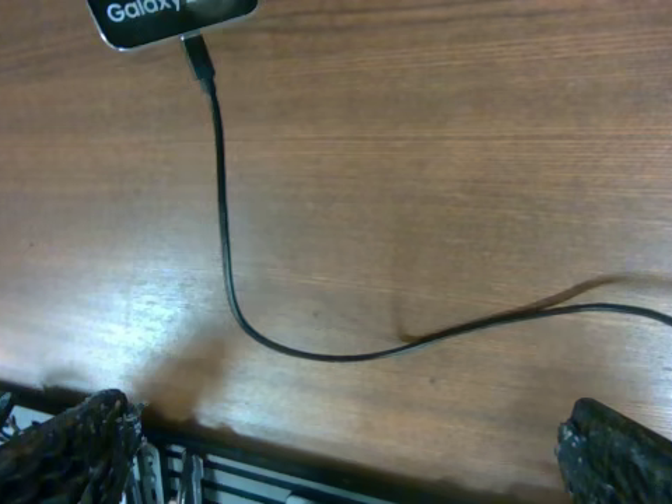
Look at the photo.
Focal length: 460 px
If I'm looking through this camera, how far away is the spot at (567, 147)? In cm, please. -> About 25.6 centimeters
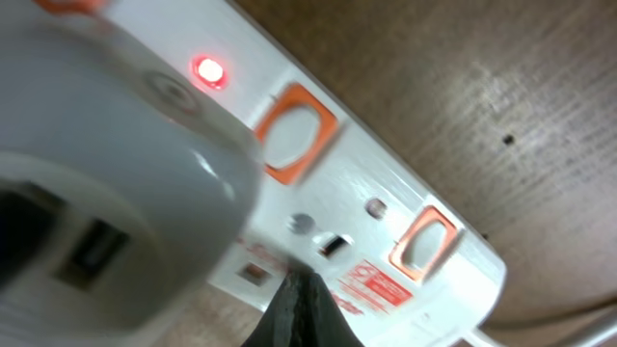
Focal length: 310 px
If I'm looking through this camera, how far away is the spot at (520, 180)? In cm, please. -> About 11.7 centimeters
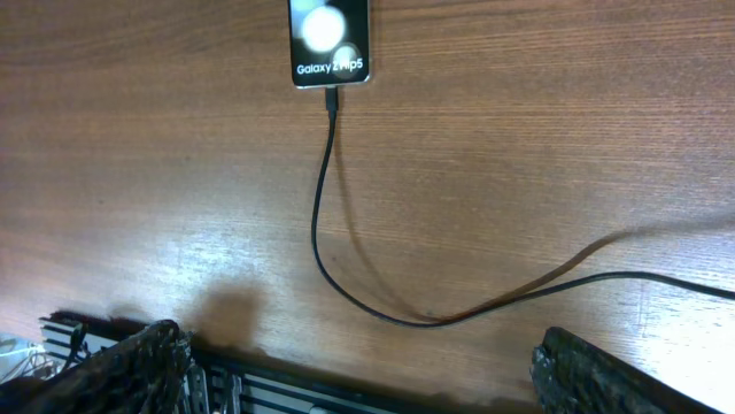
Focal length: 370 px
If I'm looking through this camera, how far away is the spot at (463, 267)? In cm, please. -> About 30.0 centimeters
